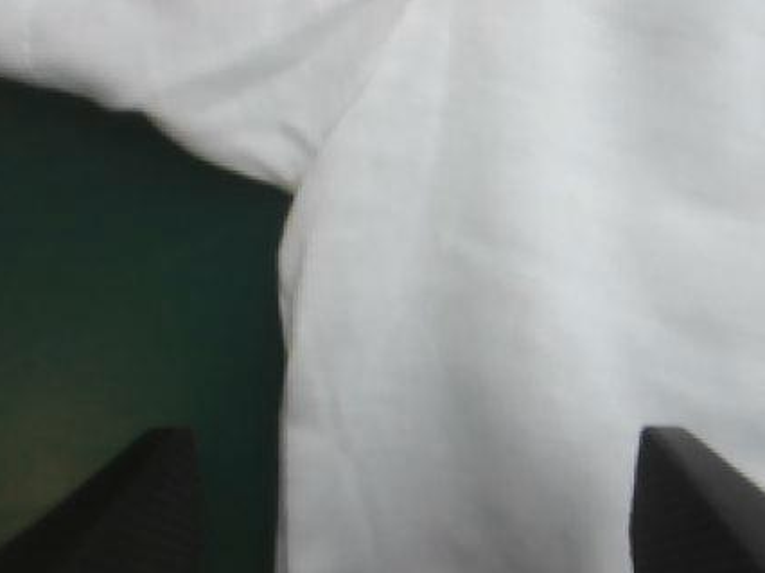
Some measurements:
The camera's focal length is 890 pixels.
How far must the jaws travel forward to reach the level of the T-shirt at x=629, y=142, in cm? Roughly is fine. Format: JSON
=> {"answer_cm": 5}
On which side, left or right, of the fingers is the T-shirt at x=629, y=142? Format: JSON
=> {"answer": "right"}
